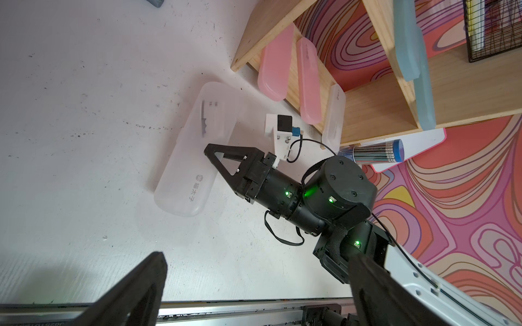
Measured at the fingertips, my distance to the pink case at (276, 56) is 408 millimetres.
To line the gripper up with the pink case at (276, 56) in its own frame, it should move 32 millimetres right and 99 millimetres up.
